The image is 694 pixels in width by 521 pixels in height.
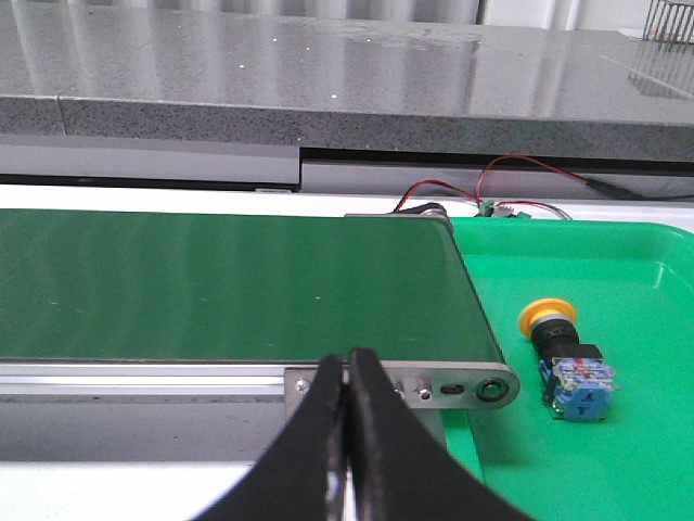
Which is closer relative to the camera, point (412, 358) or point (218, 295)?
point (412, 358)

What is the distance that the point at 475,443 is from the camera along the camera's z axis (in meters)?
0.27

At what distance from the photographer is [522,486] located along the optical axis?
0.889 feet

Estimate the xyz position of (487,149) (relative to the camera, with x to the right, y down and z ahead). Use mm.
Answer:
(132, -97, 515)

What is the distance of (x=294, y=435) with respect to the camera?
80 millimetres

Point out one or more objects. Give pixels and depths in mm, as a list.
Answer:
- metal end bracket [455, 388]: 256 mm
- button [568, 358]: 316 mm
- green conveyor belt [217, 288]: 301 mm
- green tray [629, 271]: 441 mm

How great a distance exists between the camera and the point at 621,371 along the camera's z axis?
1.131ft

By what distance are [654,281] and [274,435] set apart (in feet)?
1.09

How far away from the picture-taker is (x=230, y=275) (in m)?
0.31

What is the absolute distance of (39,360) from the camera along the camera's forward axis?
0.25 m

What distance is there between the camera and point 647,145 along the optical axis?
0.52 meters

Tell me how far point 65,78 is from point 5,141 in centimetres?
8.6

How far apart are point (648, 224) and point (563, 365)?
0.691 ft

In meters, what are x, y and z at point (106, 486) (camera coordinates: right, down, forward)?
(-0.122, 0.118, 0.267)

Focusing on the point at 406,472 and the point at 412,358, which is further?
the point at 412,358

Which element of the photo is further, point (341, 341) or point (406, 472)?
point (341, 341)

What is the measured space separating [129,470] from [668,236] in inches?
17.01

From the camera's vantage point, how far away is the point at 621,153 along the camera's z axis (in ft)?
1.71
